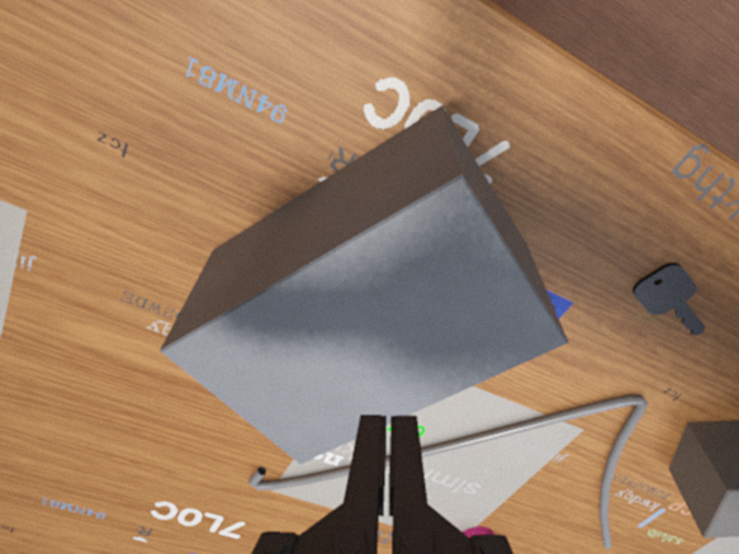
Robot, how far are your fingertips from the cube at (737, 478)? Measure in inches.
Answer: 9.9
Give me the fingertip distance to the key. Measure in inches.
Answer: 7.3
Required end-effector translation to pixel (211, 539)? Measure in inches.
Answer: 5.4 to the left; 10.2 down; 4.6 forward
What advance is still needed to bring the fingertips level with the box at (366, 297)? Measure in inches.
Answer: 1.9
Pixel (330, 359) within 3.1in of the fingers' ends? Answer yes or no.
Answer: yes
